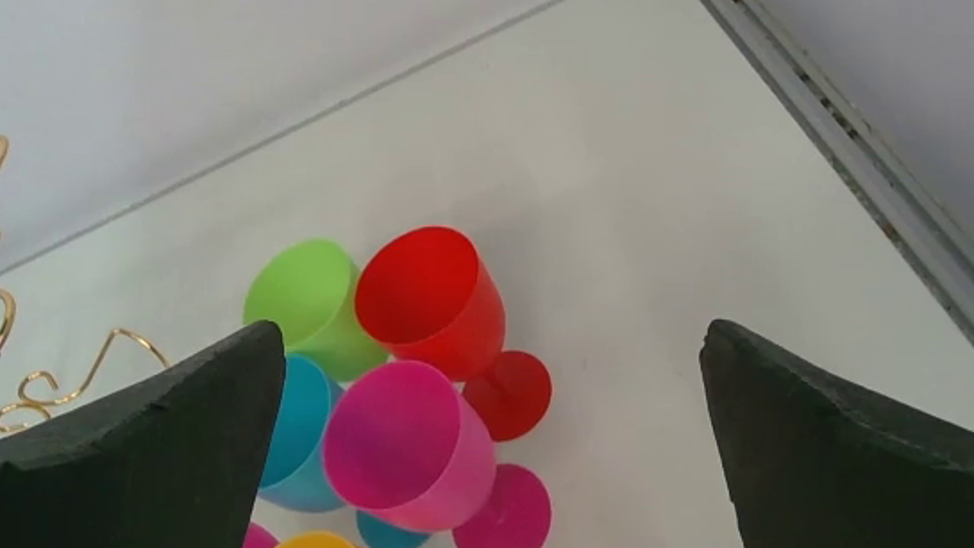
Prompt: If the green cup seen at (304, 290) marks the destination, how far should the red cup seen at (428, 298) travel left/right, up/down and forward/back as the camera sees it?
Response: left by 9.1 centimetres / up by 0.4 centimetres / forward by 3.9 centimetres

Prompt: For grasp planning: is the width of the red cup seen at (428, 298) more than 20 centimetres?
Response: no

